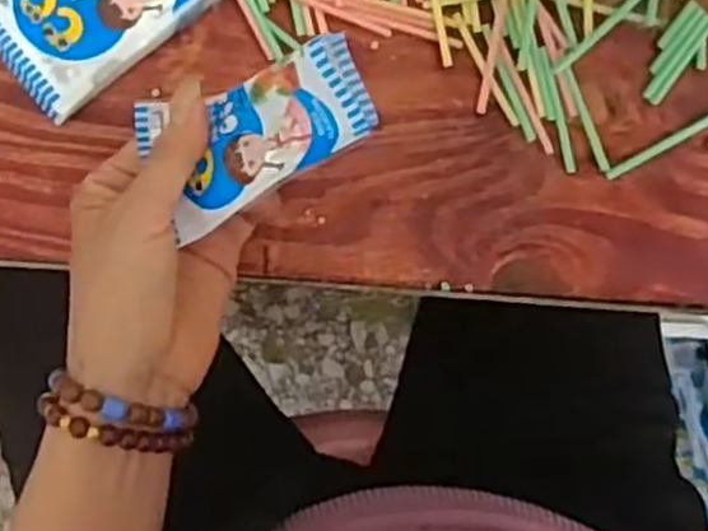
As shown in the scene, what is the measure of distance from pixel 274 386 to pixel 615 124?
0.68 metres

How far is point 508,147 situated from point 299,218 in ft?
0.35

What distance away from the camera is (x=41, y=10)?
391mm

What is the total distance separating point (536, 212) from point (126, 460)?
0.22 metres

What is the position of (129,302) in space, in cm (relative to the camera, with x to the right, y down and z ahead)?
(-8.7, 1.4, 35.2)

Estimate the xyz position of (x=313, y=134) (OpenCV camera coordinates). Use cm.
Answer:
(-1.5, -4.9, 34.4)

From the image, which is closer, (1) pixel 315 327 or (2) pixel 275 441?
(2) pixel 275 441

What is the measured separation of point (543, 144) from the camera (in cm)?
45.5

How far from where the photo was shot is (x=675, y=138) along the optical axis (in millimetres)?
465

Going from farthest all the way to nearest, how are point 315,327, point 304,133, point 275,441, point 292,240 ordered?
point 315,327 → point 275,441 → point 292,240 → point 304,133

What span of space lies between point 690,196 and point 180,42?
0.26m

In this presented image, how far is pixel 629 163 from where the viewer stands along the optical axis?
46.4cm

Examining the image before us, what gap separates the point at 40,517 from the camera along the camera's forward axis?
0.35 metres

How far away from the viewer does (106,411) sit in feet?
1.13

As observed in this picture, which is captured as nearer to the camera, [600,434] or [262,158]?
[262,158]

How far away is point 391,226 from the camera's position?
44.4cm

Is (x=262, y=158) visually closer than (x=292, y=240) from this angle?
Yes

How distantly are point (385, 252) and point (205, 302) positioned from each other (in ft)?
0.31

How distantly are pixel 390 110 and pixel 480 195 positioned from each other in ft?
0.19

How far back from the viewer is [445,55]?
1.449 feet

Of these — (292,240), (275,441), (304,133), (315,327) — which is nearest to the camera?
(304,133)

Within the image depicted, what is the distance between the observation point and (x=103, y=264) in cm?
35.6

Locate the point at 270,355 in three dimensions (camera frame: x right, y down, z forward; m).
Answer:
(-0.097, 0.100, 1.063)
